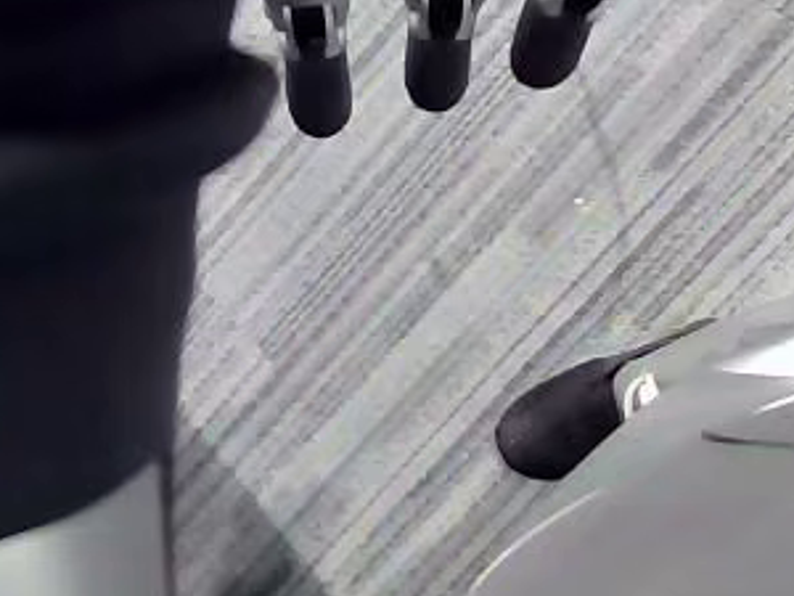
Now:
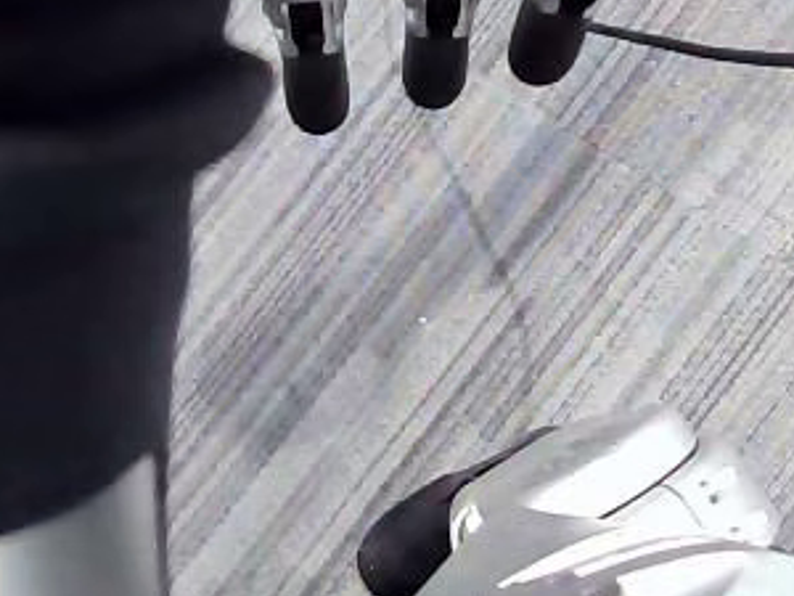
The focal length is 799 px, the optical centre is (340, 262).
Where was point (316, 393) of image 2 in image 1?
[460, 268]
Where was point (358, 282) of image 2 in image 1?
[513, 157]
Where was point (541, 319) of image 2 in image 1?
[711, 206]
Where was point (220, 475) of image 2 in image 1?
[357, 345]
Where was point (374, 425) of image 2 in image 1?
[521, 304]
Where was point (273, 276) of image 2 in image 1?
[423, 148]
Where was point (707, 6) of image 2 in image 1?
out of view
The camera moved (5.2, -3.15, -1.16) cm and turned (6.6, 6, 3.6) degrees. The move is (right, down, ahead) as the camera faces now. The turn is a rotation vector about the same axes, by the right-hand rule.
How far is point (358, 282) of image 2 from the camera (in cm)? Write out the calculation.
Same point in image 1: (513, 157)
Lens distortion: small
Without the rotation = (513, 157) rotated by (-6.6, -6, -3.6) degrees = (422, 243)
Disparity in x = 422 - 358 = 64 px
Pixels from centre = 422 - 340 = 82 px
Depth = (focal length * move right - pixels from centre * move ahead) / disparity = (799 * 5.2 - 82 * (-1.16)) / 64 = (4154.8 - (-95.12)) / 64 = 4249.92 / 64 = 66.4 cm
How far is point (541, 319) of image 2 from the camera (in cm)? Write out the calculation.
Same point in image 1: (711, 206)
Lens distortion: small
Without the rotation = (711, 206) rotated by (-6.6, -6, -3.6) degrees = (612, 279)
Disparity in x = 612 - 541 = 71 px
Pixels from centre = 612 - 340 = 272 px
Depth = (focal length * move right - pixels from centre * move ahead) / disparity = (799 * 5.2 - 272 * (-1.16)) / 71 = (4154.8 - (-315.52)) / 71 = 4470.32 / 71 = 63.0 cm
